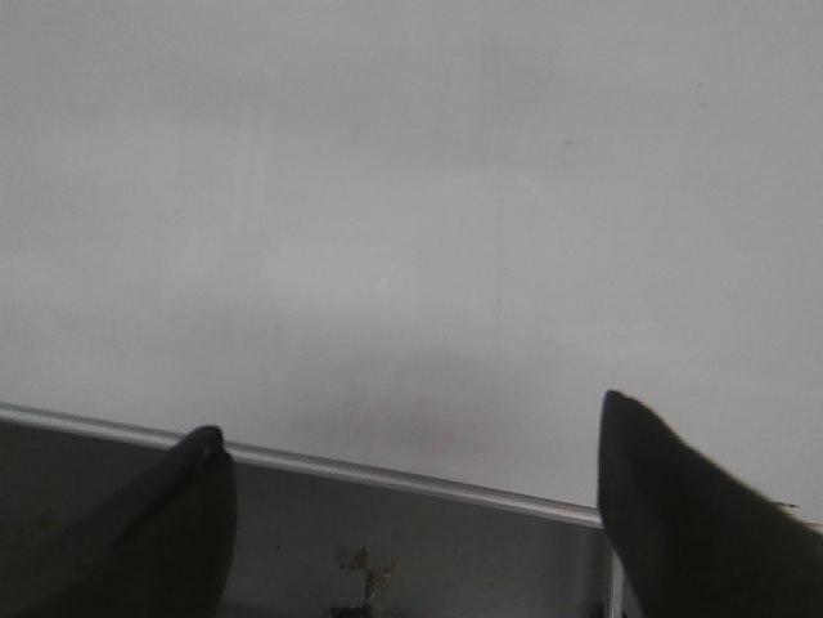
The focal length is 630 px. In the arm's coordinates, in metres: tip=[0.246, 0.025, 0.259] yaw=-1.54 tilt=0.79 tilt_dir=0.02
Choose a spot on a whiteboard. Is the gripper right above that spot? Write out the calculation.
Whiteboard: pixel (383, 234)
Where the gripper would land: (423, 576)
Offset right in the picture ≈ -0.016 m
Offset up in the picture ≈ 0.142 m
Picture right, in the arm's axes = (cos(yaw), sin(yaw)) = (cos(-1.54), sin(-1.54)) = (0.031, -1.000)
Picture up, in the arm's axes = (-sin(yaw), cos(yaw)) = (1.000, 0.031)
Move = offset right × picture right + offset up × picture up = -0.016 × (0.031, -1.000) + 0.142 × (1.000, 0.031) = (0.142, 0.020) m
Target = tip + move = (0.246, 0.025) + (0.142, 0.020) = (0.388, 0.045) m
Length of the move = √(0.142² + 0.020²) = 0.143 m
Lined up (within 0.02 m)? 0.143 ≥ 0.02, so no
